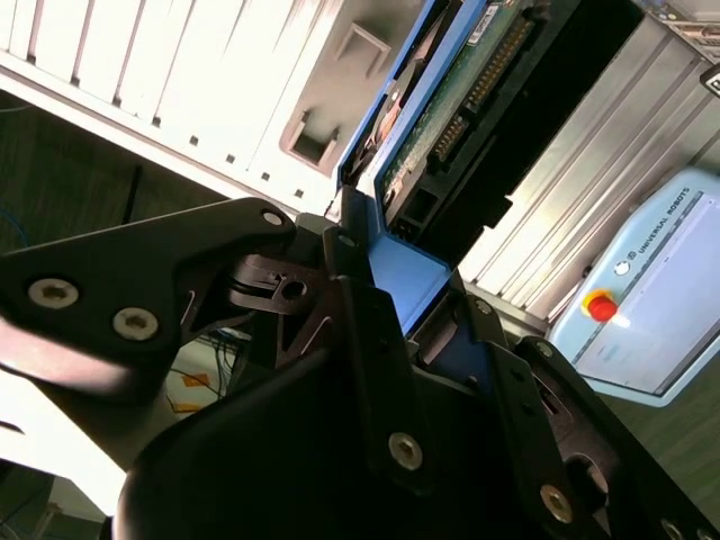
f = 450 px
Q1. Is distance camera to point (21, 143) smaller than 3 meters? Answer in JSON.
A1. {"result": true}

Q2. How far back from the lens is point (593, 311)? In m, please. Answer in JSON.
A2. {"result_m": 0.506}

Q3. Need depth of point (21, 45) from the camera. In m, please. Answer in JSON.
A3. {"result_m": 0.410}

Q4. Does point (306, 376) or point (219, 19) sit farther from the camera? Answer in JSON.
A4. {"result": "point (219, 19)"}

